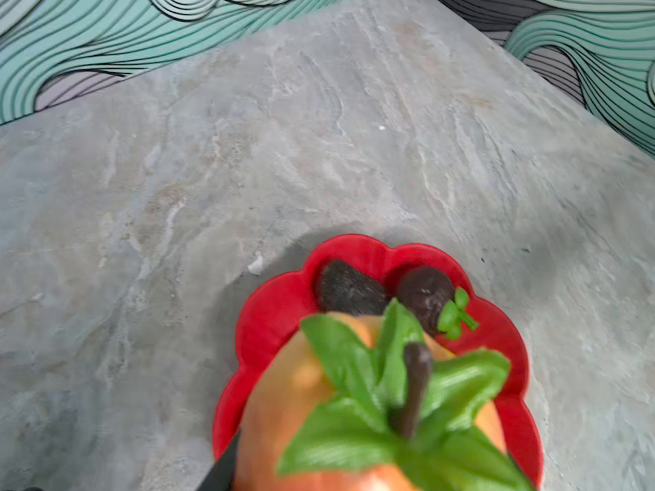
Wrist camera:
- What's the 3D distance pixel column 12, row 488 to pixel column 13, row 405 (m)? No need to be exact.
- ~0.06 meters
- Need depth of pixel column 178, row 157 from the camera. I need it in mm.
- ~416 millimeters
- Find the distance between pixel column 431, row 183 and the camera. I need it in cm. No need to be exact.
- ~42 centimeters
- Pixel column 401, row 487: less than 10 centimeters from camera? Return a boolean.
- True
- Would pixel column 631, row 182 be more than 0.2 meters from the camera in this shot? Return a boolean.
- True
